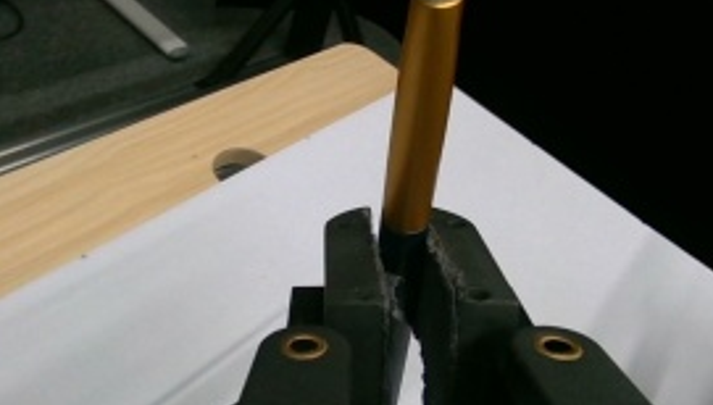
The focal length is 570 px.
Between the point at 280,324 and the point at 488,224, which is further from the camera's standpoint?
the point at 488,224

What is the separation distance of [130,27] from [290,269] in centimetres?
149.5

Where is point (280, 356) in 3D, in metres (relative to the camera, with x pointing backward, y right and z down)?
(-0.068, -0.009, 0.019)

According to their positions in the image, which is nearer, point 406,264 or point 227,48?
point 406,264

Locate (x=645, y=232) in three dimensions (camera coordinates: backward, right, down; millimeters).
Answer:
(-514, 259, 27)

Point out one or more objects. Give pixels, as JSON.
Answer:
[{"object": "gold-ferruled makeup brush", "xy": [422, 103]}]

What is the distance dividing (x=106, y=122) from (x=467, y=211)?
1.141m

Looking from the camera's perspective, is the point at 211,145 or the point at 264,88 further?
the point at 264,88

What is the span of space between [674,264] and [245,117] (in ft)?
1.283

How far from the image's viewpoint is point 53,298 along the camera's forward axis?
0.306 m

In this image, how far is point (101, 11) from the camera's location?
1.633 metres

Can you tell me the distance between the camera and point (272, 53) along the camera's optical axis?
5.699 ft

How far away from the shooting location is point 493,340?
0.078 m

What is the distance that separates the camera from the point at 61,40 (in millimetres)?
1496

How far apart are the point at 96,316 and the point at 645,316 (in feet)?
1.274

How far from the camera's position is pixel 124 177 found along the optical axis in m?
0.406

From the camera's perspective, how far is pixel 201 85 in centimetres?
152.1

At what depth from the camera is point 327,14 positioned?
1.609m
